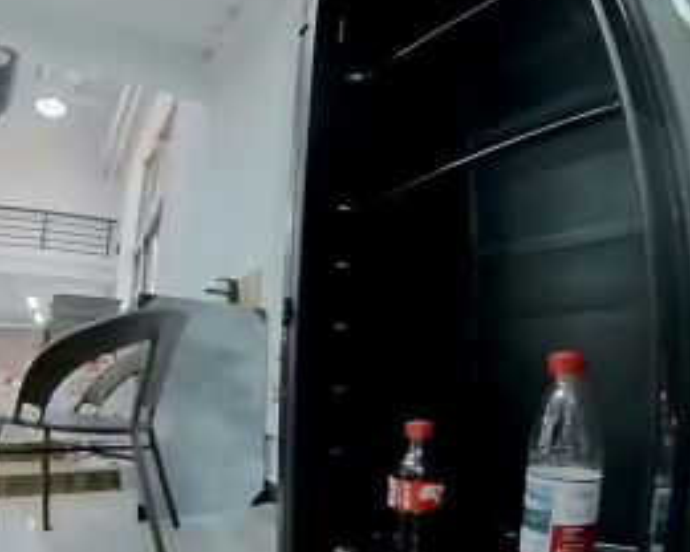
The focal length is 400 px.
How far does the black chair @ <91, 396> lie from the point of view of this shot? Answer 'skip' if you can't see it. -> About 1.18 m.
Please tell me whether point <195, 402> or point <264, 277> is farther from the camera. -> Point <264, 277>.
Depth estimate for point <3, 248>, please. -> About 5.65 m.
